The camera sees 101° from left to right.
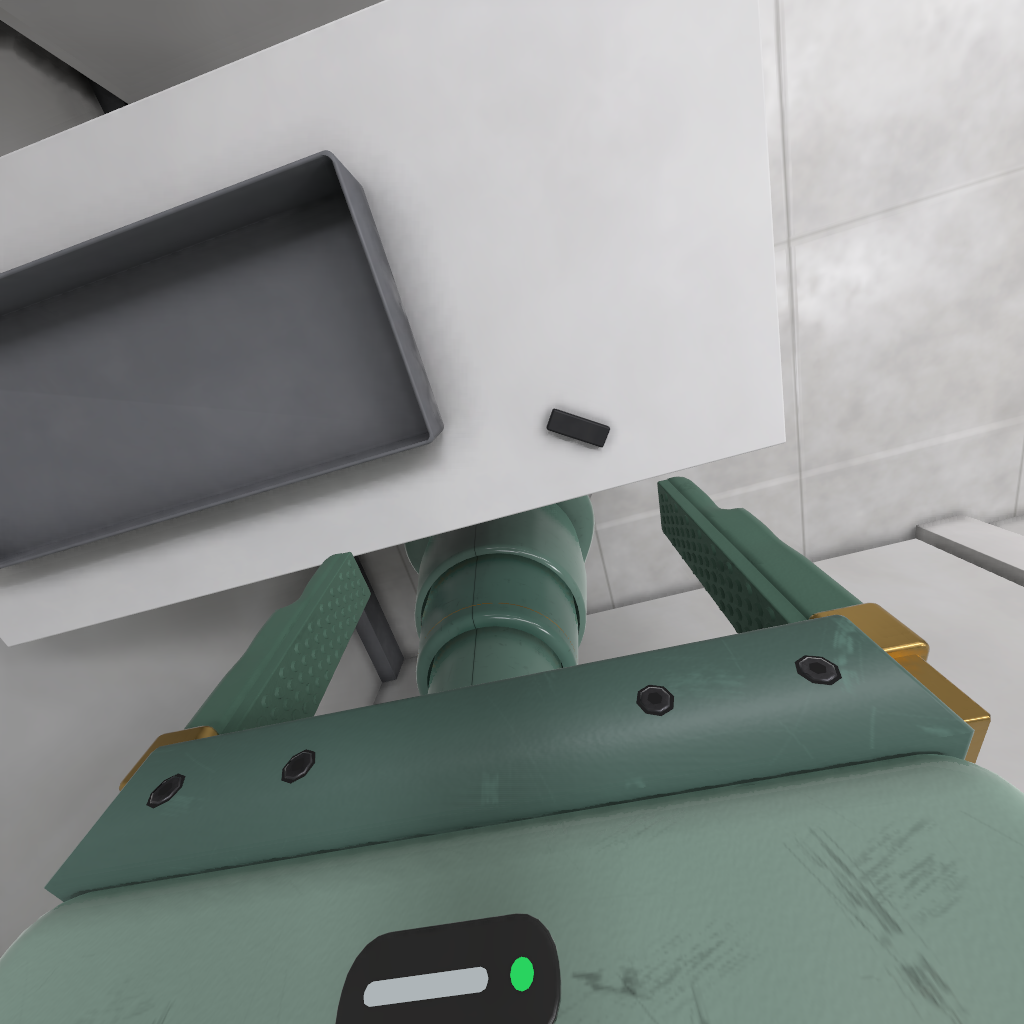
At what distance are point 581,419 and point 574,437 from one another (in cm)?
1.5

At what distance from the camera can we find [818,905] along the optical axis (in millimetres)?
34

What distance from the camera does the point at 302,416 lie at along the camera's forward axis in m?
0.344

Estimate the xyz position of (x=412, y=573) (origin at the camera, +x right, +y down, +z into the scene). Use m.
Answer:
(-0.314, 0.194, 1.323)

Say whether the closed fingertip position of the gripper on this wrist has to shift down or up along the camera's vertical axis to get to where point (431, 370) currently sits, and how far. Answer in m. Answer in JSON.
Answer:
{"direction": "up", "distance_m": 0.123}

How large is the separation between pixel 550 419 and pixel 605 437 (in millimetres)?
48

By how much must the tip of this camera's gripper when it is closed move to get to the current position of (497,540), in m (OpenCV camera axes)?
(-0.023, 0.038, 0.565)

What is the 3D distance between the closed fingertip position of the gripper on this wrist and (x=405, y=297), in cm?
25.0

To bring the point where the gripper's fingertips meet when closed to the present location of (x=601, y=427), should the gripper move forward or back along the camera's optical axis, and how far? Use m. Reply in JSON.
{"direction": "forward", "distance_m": 0.188}

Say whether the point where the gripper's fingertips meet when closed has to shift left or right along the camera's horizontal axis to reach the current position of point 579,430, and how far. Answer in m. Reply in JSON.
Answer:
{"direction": "right", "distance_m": 0.057}

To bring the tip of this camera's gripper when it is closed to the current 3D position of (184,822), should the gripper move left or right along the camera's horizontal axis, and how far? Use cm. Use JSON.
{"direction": "left", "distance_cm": 4.1}

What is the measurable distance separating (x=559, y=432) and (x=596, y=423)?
3.1 centimetres

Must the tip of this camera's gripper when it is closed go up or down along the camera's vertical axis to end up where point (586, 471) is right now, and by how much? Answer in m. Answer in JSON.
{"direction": "up", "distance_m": 0.045}

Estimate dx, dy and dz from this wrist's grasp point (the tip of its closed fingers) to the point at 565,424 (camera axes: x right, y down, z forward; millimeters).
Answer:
(46, -81, 187)

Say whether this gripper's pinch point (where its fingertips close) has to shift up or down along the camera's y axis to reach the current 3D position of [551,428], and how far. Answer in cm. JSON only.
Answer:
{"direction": "up", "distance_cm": 7.8}

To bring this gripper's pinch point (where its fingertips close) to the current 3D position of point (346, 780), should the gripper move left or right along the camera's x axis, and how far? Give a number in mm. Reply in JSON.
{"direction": "left", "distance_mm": 20}

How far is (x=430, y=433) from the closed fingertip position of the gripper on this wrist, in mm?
173

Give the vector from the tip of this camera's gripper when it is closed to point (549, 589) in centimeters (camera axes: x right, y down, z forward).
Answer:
(6.2, 11.3, 51.6)

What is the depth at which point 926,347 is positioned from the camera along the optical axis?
3.549ft

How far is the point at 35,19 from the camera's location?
644 mm
